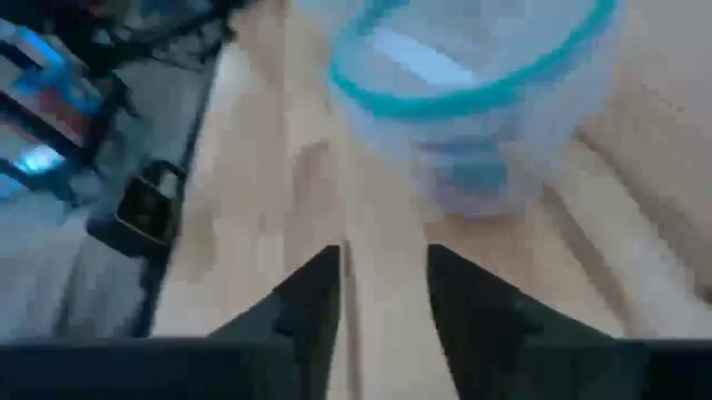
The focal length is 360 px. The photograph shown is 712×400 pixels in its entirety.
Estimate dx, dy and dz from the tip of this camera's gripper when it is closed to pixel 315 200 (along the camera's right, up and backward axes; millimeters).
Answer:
(-38, 19, -138)

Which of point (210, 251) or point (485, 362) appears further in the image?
point (210, 251)

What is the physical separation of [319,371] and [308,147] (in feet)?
0.75

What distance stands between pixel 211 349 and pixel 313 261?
0.06 m

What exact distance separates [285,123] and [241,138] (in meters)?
0.05

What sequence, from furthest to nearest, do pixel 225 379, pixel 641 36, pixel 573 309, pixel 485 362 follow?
pixel 641 36
pixel 573 309
pixel 485 362
pixel 225 379

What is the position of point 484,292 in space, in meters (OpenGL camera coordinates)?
(0.026, -0.019, -0.073)

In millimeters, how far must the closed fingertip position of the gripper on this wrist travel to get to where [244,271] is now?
152

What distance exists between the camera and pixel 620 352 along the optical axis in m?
0.04

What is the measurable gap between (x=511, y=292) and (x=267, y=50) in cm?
43.0

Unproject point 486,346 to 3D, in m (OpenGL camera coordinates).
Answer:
(0.026, -0.029, -0.071)

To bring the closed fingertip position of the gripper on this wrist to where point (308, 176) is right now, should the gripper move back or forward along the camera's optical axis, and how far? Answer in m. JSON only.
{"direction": "forward", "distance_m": 0.156}

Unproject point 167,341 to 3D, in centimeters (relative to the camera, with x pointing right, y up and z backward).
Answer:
(-1.9, -1.4, -3.5)

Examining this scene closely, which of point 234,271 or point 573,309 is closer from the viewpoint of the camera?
point 573,309

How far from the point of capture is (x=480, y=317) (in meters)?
0.07

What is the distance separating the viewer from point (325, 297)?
74 millimetres

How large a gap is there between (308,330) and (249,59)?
17.12 inches

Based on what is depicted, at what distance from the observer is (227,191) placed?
29.4 centimetres

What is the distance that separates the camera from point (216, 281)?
238 mm

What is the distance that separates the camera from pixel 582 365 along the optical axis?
46mm

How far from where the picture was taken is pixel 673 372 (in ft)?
0.11

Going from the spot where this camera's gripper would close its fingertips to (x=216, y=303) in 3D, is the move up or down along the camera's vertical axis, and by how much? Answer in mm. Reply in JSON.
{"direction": "down", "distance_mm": 46}

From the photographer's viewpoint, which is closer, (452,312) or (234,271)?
(452,312)

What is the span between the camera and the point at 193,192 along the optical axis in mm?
311

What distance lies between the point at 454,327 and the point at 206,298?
0.19 metres

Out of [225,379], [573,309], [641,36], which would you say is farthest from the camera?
[641,36]

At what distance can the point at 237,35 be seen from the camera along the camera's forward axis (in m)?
0.49
